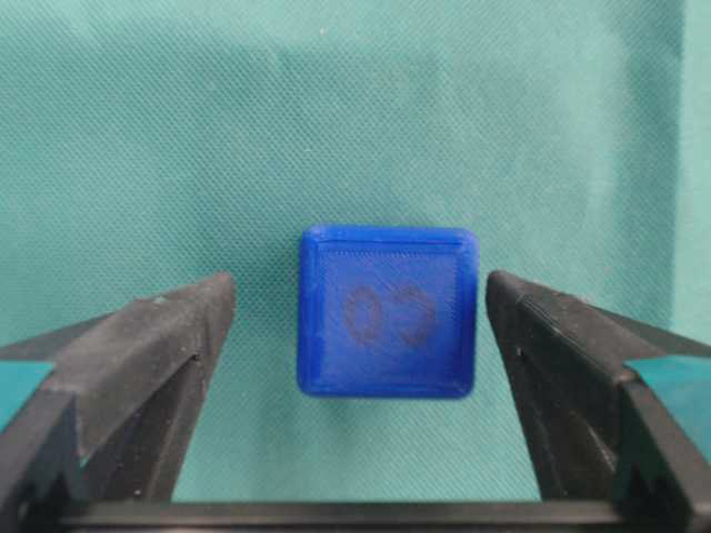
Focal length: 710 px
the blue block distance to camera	0.15 metres
